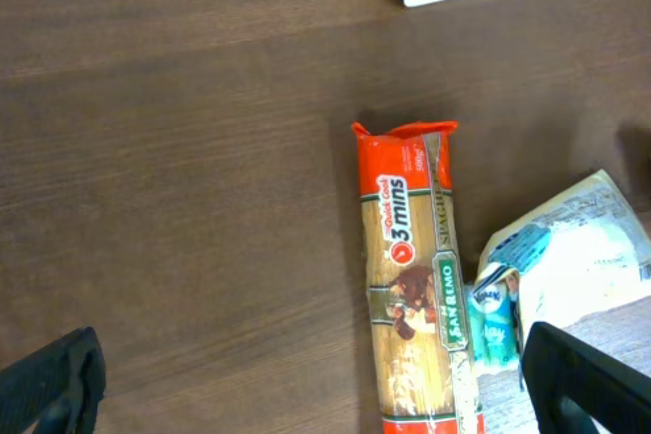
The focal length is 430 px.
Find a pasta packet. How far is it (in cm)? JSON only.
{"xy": [430, 405], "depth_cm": 34.2}
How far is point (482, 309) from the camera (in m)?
0.36
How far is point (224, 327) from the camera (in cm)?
35.6
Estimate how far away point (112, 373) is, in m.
0.34
